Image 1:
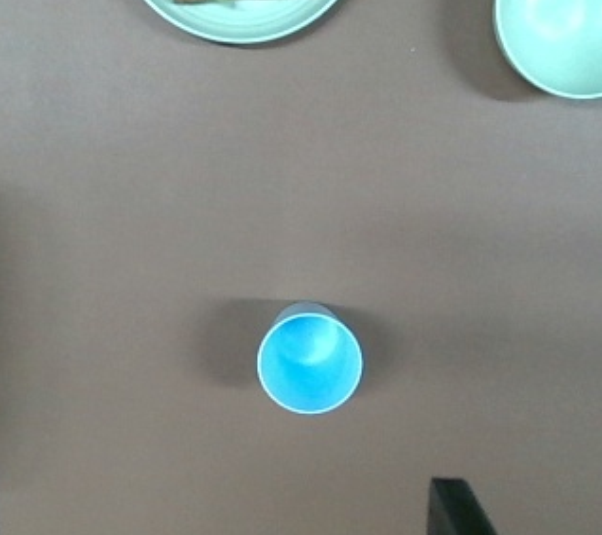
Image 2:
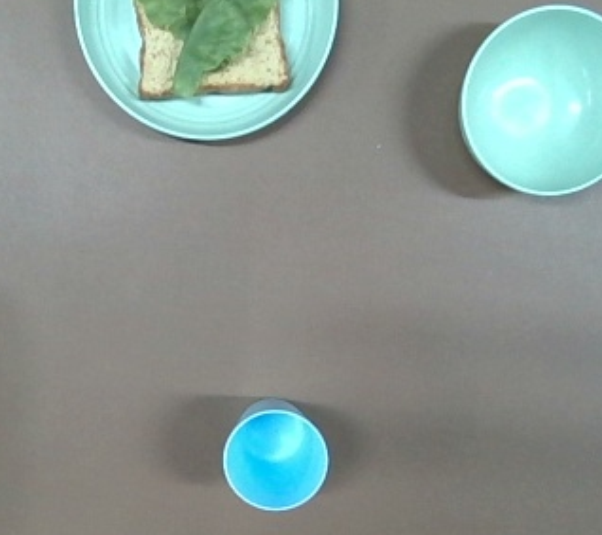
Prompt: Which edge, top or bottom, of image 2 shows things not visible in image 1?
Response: top

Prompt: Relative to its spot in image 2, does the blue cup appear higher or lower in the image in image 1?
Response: higher

